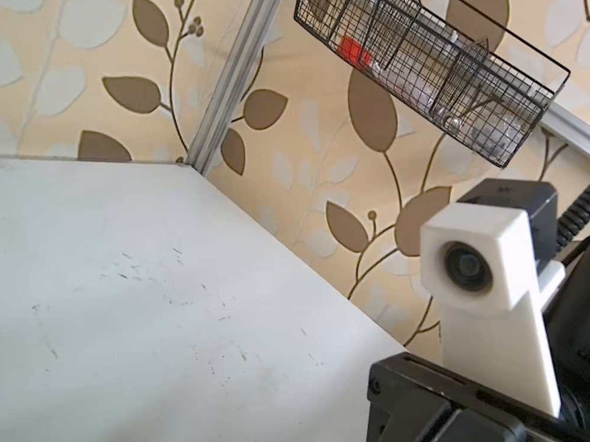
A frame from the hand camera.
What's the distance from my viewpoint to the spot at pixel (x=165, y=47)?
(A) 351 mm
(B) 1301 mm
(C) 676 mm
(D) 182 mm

(C) 676 mm

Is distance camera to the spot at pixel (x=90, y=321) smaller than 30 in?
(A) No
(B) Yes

(B) Yes

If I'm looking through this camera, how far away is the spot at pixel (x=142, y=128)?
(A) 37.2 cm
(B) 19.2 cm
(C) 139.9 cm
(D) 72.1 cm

(D) 72.1 cm

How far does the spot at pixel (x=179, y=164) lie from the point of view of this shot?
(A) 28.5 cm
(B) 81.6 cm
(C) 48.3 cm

(B) 81.6 cm

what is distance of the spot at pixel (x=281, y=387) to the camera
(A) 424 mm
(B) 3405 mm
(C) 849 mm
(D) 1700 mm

(A) 424 mm

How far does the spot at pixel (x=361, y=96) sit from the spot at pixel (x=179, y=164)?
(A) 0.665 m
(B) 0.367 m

(B) 0.367 m

